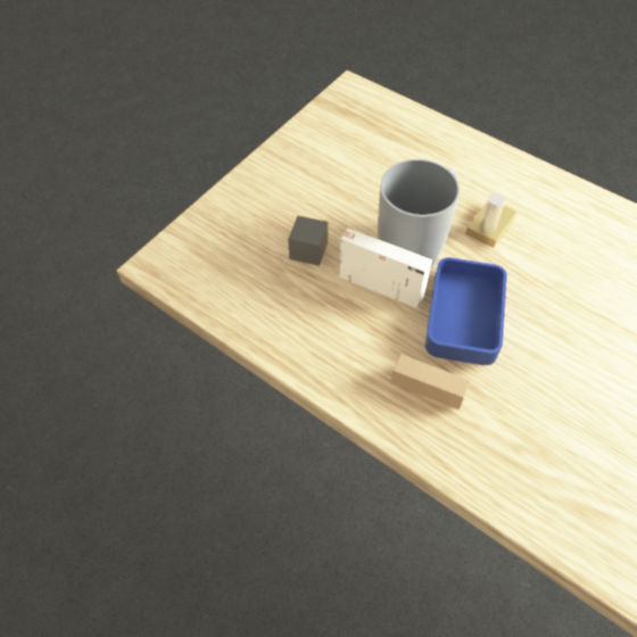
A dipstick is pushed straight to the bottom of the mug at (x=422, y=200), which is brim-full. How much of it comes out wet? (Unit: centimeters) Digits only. 11.3
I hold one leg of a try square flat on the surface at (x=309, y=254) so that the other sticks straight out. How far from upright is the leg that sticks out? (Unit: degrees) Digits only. 90
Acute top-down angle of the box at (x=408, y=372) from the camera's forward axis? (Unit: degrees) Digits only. 65
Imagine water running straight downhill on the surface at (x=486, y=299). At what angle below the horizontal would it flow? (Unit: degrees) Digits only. 0
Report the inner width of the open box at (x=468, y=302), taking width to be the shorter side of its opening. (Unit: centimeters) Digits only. 8.0
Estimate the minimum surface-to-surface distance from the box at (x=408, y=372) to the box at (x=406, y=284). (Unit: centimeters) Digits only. 9.0
